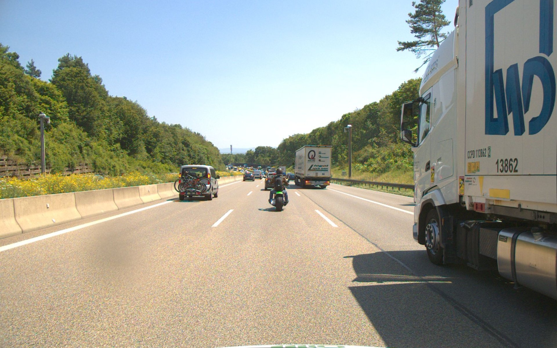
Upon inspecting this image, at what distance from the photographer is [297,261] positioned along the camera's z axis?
327 inches

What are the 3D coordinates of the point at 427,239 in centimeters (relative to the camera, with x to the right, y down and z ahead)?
(260, 117, 842)

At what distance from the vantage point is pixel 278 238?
11.0 metres

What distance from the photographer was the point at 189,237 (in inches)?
439

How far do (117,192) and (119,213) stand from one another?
1684 mm

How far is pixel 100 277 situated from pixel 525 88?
20.0 feet

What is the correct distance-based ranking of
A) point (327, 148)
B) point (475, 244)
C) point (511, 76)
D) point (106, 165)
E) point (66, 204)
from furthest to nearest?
1. point (106, 165)
2. point (327, 148)
3. point (66, 204)
4. point (475, 244)
5. point (511, 76)

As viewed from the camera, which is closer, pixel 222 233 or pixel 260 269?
pixel 260 269

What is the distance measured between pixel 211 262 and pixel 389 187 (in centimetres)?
3523

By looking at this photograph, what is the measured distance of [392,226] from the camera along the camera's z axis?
13.6 meters

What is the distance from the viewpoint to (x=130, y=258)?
8.35 metres

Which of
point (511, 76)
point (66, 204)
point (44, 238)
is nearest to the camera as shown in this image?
point (511, 76)

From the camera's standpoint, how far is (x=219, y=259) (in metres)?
8.36

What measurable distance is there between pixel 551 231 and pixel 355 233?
20.8 ft

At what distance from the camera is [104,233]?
38.2ft

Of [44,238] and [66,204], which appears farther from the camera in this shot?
[66,204]

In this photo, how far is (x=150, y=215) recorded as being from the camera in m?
16.9

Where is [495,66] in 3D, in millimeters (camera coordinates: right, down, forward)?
(2631, -1230, 5799)

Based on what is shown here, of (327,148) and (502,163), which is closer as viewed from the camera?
(502,163)

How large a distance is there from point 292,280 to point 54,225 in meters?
8.95

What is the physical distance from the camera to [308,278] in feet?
22.3

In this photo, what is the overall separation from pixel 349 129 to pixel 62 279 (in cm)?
6675

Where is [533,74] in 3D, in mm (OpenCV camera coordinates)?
(2631, -970, 4928)
